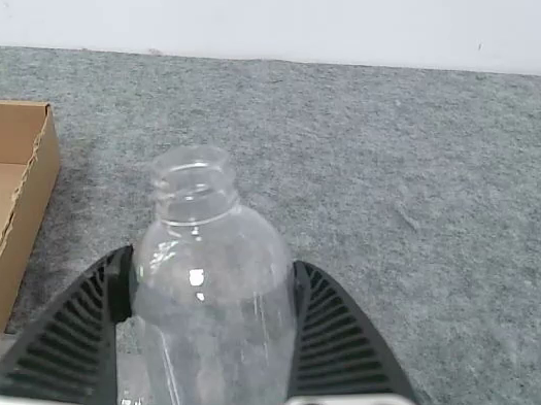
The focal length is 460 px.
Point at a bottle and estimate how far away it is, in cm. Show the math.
Location: (214, 293)
Opposite edges: (136, 282), (292, 282)
Apparent size = 292 - 136 = 156 px
Real size ≈ 4.1 cm
Distance from the camera = focal length × real size / apparent size = 460 × 4.1 / 156 = 12.1 cm
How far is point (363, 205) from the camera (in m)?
0.330
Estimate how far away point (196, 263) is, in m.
0.126
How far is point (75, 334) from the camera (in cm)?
9.4
